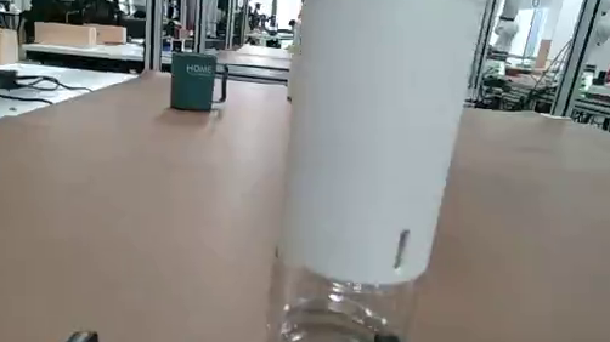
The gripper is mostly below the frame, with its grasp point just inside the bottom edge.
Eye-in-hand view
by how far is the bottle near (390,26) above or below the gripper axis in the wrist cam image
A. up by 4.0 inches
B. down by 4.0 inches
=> A. up by 4.0 inches
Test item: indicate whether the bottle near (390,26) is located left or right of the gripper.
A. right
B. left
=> A. right
